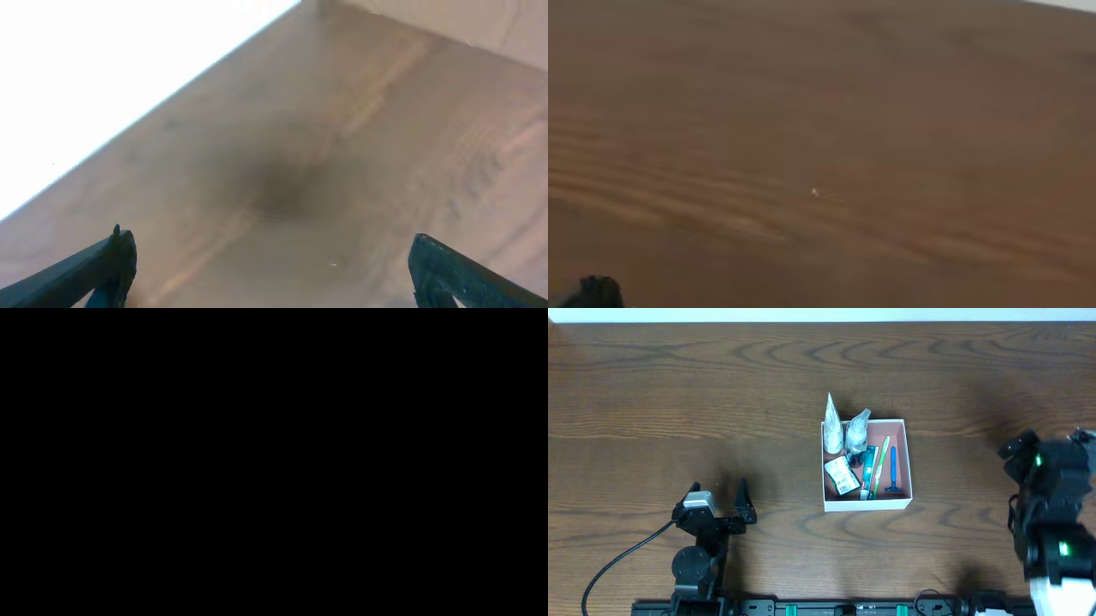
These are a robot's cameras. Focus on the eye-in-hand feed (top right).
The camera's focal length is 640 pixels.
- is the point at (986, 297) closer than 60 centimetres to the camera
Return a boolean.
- True
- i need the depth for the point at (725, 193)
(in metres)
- 0.355 metres from the camera.
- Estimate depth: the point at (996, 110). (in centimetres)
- The point at (996, 110) sits about 43.7 centimetres away.
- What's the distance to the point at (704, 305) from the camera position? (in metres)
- I'd estimate 0.299 metres.
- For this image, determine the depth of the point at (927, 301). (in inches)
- 12.1 inches.
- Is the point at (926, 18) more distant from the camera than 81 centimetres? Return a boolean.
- False
